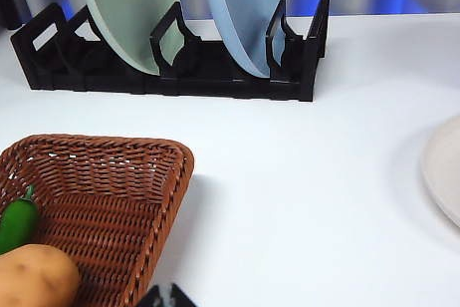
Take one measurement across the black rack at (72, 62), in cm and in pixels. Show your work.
Real size ≈ 11.3 cm
Edge pixels: (169, 9), (173, 94)
Size in pixels = √((173 - 169)² + (94 - 9)²) = 85 px
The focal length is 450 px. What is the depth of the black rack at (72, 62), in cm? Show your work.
Distance from the camera = focal length × real size / size in pixels = 450 × 11.3 / 85 = 59.8 cm
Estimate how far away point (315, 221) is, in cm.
40.6
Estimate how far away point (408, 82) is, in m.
0.534
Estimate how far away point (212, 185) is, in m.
0.463
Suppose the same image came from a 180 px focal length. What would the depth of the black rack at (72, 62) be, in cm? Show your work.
Distance from the camera = focal length × real size / size in pixels = 180 × 11.3 / 85 = 23.9 cm
